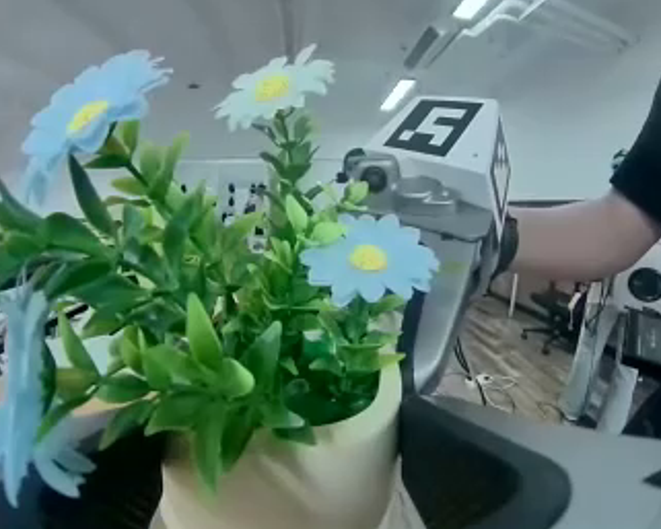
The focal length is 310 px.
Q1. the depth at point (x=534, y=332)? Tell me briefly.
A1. The camera sees point (x=534, y=332) at a depth of 324.1 cm.

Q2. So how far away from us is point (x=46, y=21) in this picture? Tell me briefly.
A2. Point (x=46, y=21) lies at roughly 216.7 cm from the camera.

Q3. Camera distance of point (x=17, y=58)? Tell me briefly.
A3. Seen from the camera, point (x=17, y=58) lies at a depth of 255.7 cm.

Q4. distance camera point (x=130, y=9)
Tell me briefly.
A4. From where the picture was taken, point (x=130, y=9) is about 250.1 cm away.

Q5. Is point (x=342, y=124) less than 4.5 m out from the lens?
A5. nope

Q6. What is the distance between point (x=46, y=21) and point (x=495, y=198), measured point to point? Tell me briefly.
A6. The vector from point (x=46, y=21) to point (x=495, y=198) has a length of 492.3 cm.

